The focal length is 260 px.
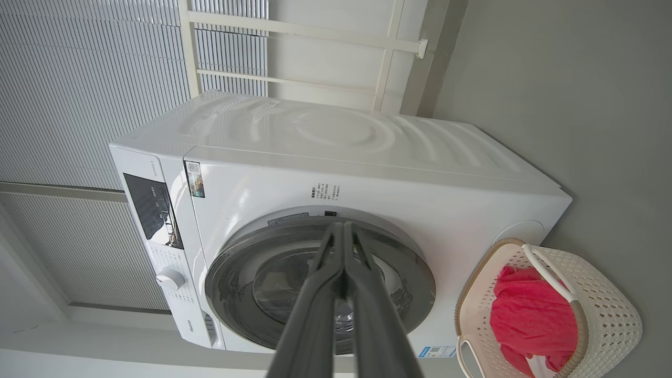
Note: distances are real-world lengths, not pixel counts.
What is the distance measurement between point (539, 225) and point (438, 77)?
867mm

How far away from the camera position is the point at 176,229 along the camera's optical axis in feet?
1.658

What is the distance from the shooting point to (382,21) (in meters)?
1.225

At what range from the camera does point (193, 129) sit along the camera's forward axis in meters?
0.523

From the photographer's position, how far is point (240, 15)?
3.826 feet

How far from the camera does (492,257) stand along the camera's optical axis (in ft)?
1.746

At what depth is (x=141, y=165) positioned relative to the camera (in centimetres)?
43.1

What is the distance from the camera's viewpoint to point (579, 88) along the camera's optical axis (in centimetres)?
50.9

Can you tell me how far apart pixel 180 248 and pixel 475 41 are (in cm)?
114.2

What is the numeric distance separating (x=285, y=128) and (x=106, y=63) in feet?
4.505

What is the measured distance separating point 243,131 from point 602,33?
74.7 centimetres

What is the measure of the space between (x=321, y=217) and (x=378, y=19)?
1.229m

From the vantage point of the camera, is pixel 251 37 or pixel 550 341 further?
pixel 251 37

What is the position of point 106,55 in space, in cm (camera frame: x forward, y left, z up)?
(126.2, 115.8, 79.5)

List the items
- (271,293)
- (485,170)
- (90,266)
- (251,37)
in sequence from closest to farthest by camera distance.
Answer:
(485,170)
(271,293)
(251,37)
(90,266)

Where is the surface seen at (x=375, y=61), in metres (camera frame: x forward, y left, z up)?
(1.304, -0.213, 0.762)

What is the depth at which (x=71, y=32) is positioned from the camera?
1195 mm

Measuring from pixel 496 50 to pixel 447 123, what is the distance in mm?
255

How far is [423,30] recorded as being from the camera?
3.984 feet

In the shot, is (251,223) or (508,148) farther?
(508,148)

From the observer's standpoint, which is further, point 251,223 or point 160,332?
point 160,332

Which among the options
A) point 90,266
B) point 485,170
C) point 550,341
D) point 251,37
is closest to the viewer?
point 550,341

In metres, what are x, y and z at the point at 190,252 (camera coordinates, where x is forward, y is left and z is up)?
(0.539, 0.300, -0.089)
